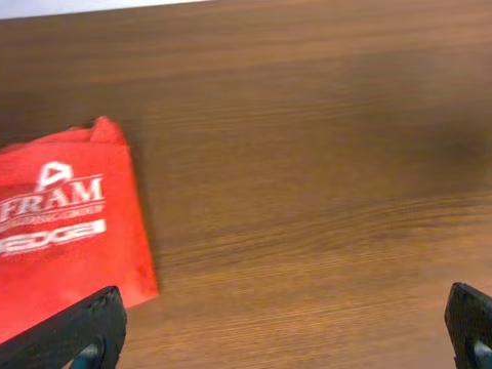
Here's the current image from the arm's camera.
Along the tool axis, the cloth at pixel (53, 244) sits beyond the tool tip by 193 millimeters.
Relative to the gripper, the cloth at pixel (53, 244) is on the left.
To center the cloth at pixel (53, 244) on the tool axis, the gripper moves 229 millimeters to the left and 122 millimeters down.
